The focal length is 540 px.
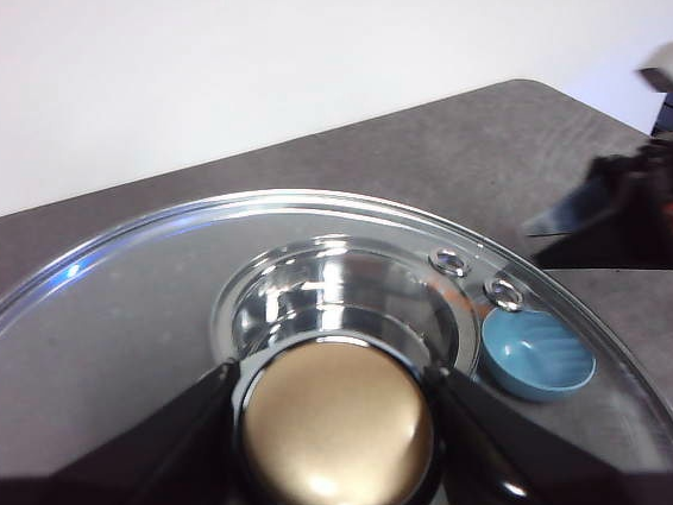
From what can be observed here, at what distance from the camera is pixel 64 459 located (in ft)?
0.58

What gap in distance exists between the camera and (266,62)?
0.89 m

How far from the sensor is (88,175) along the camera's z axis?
0.84 meters

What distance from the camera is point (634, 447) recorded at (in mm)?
160

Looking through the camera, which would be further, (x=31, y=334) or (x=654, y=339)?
(x=654, y=339)

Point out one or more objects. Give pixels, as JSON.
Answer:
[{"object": "lid", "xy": [121, 322]}]

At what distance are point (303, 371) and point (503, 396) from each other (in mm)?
505

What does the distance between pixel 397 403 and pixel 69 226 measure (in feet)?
2.62

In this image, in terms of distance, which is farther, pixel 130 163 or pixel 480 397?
pixel 130 163

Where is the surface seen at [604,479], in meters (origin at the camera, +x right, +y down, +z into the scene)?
(0.030, 0.026, 0.061)

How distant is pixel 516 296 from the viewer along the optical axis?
0.21m

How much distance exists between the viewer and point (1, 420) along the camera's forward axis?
0.17 m

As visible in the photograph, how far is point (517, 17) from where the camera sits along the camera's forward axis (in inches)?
43.58

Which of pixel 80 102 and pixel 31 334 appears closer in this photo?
pixel 31 334

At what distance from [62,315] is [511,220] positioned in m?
0.72

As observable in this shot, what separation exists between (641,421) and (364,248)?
10.6 cm

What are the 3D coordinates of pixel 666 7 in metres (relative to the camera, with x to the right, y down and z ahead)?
(0.812, -0.603, 1.347)

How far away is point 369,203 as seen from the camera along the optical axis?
0.22 metres
